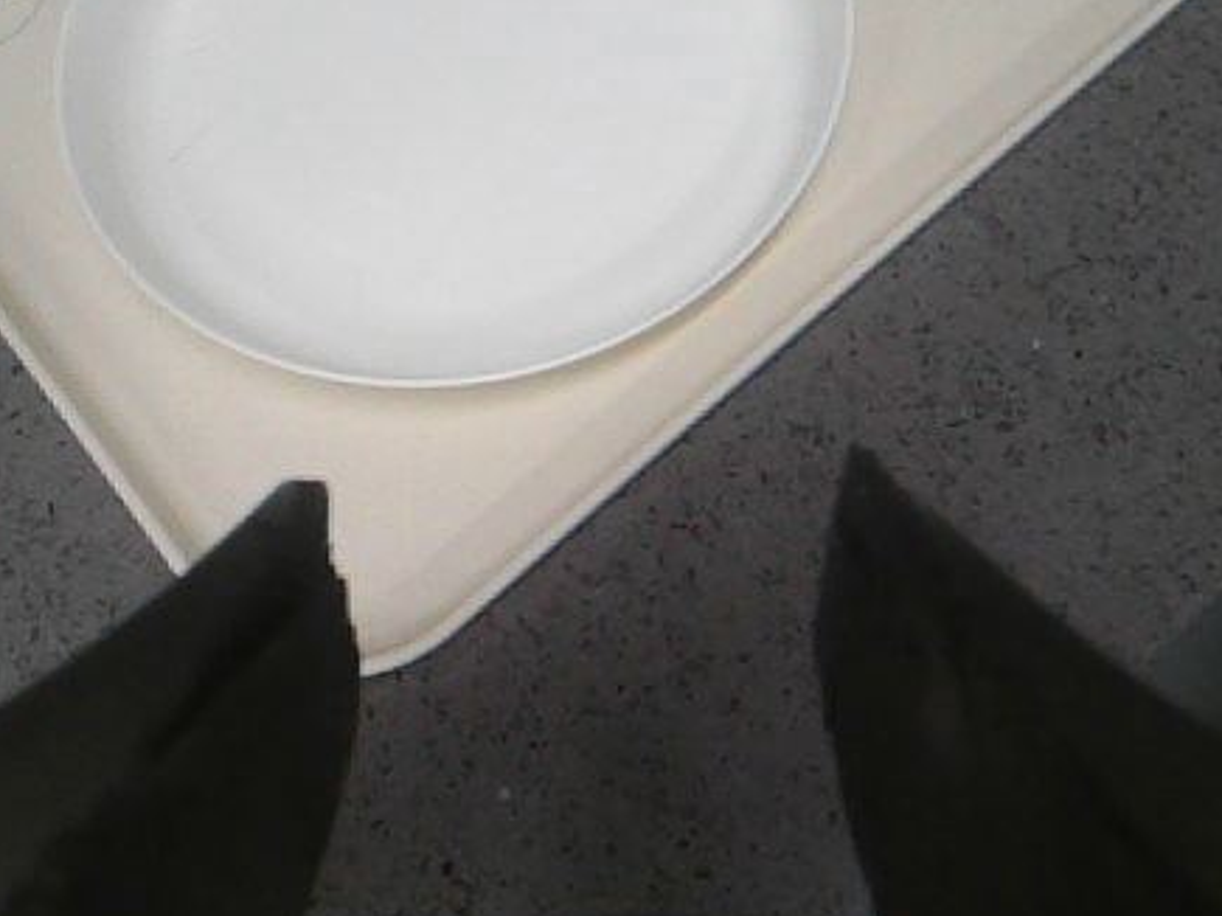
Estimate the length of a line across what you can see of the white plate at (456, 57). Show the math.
Actual size: about 18.4 cm
Edge pixels: (63, 112), (850, 0)
Size in pixels = sqrt((850 - 63)^2 + (112 - 0)^2) = 795 px
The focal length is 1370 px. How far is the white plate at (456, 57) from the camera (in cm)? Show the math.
Depth = focal length * actual size / size in pixels = 1370 * 18.4 / 795 = 31.7 cm
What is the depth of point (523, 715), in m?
0.267
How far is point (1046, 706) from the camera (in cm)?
8.0
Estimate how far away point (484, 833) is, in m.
0.258
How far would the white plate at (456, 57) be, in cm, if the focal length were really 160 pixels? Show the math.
Depth = focal length * actual size / size in pixels = 160 * 18.4 / 795 = 3.7 cm
